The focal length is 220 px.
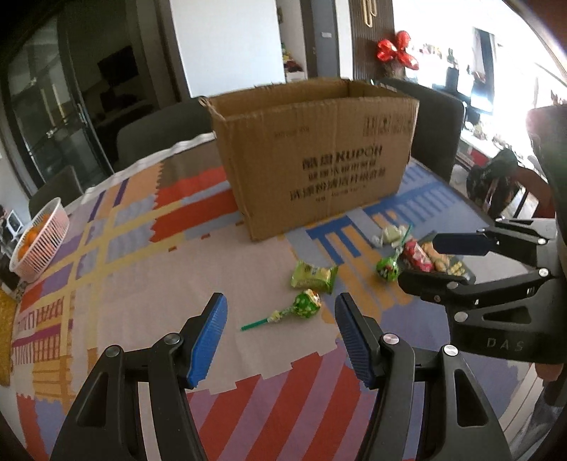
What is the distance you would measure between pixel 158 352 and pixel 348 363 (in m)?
0.157

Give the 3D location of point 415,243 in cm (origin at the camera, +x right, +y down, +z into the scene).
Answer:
(15.1, 0.3, 21.1)

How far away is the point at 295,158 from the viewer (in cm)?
19.3

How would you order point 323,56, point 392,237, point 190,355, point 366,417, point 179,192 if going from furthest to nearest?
point 323,56
point 179,192
point 392,237
point 366,417
point 190,355

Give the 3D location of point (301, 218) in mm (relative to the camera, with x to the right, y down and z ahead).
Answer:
(24, -27, 258)

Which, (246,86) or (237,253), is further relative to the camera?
(246,86)

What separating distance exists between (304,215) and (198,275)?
0.143 m

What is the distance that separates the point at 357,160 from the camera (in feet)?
0.721

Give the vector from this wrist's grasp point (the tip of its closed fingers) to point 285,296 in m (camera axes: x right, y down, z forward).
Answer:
(0.005, 0.021, 0.082)

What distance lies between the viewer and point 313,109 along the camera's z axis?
16.0cm

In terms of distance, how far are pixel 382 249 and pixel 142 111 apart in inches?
134.56

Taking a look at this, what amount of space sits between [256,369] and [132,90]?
368.1 cm

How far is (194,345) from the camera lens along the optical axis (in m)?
0.073

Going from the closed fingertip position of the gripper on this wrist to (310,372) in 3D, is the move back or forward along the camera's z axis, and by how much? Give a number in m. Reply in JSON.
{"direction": "forward", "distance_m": 0.031}

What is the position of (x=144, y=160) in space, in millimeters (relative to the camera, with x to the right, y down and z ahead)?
(-400, -236, 517)

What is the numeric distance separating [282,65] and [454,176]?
5.698 ft

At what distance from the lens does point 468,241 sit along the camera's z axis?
125 mm

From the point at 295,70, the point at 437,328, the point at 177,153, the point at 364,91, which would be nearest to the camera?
the point at 437,328

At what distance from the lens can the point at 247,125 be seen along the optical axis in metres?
0.154

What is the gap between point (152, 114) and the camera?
561 millimetres

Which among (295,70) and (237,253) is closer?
(237,253)

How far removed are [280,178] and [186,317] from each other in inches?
6.78

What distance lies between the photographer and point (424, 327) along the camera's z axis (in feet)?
0.553

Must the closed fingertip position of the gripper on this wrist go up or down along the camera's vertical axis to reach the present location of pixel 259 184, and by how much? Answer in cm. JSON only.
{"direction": "up", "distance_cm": 8.8}

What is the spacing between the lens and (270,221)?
24.2cm

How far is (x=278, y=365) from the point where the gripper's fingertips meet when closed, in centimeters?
8.3

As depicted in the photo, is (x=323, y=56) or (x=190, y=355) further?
(x=323, y=56)
